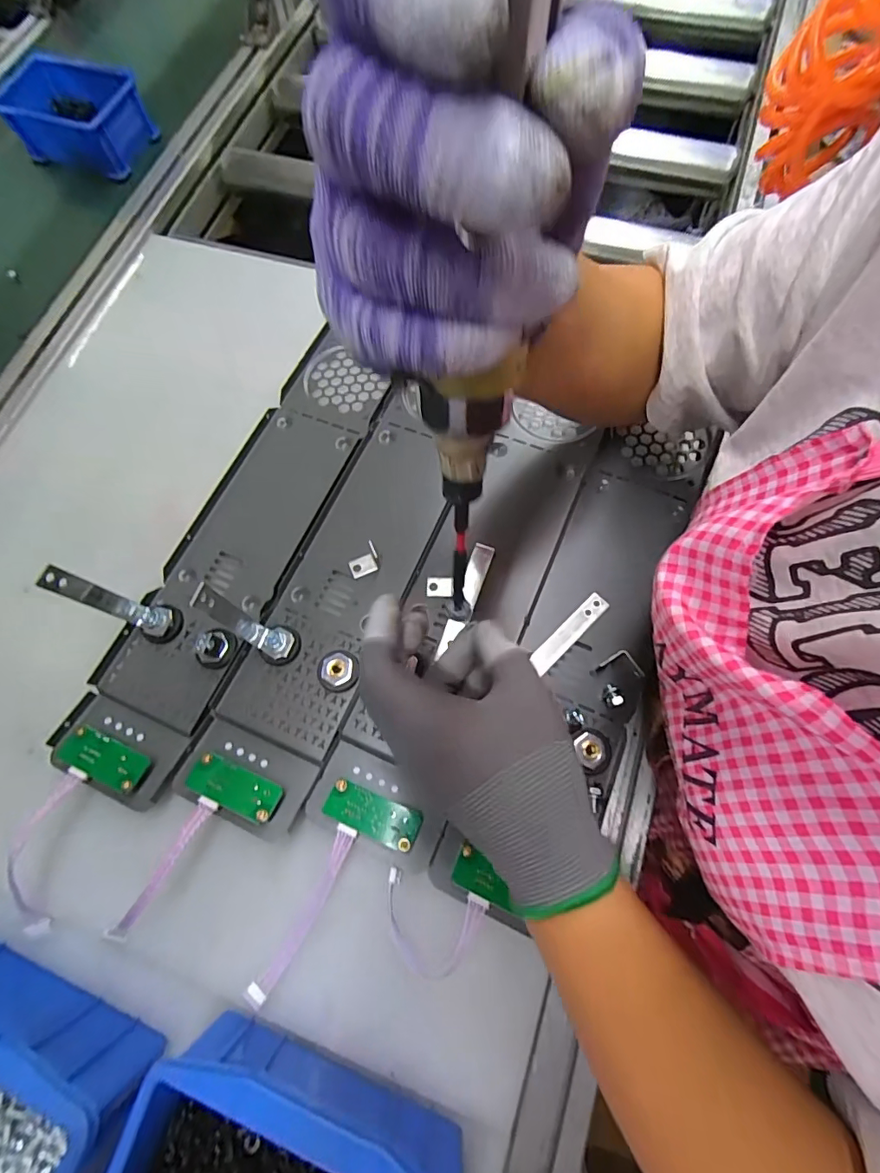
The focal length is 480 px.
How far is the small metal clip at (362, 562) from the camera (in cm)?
38.5
